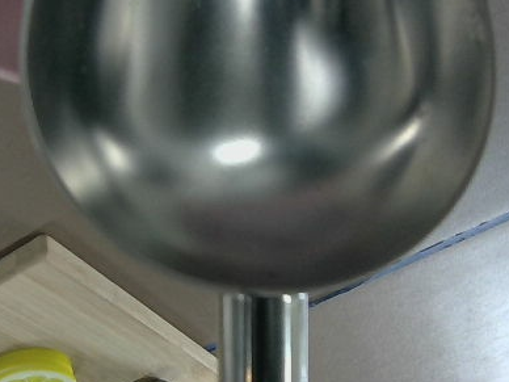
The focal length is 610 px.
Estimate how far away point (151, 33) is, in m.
0.097
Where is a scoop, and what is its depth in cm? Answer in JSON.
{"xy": [259, 54], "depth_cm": 9.5}
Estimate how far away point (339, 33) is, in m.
0.095
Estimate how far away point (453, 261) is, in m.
0.464
